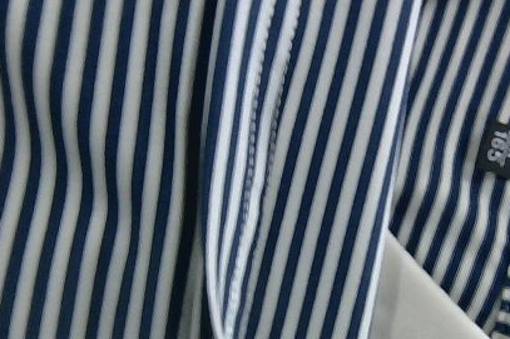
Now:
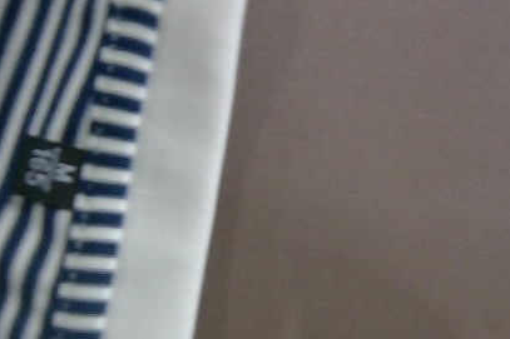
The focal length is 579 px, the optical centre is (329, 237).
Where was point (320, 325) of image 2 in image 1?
out of view
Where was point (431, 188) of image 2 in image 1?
out of view
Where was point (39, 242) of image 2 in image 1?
[490, 207]
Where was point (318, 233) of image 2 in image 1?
out of view
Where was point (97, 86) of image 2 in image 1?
out of view
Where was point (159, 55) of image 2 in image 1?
out of view
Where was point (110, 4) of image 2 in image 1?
out of view
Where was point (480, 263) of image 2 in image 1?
out of view
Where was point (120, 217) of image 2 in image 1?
out of view
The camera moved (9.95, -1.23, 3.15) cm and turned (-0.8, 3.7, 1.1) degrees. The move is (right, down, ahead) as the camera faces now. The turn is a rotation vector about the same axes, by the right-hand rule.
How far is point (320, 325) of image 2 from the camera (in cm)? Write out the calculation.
Same point in image 1: out of view, so can't triangulate
Depth by eye ≈ 16.0 cm
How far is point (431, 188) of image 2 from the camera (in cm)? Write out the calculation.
Same point in image 1: out of view, so can't triangulate
Depth by eye ≈ 16.9 cm
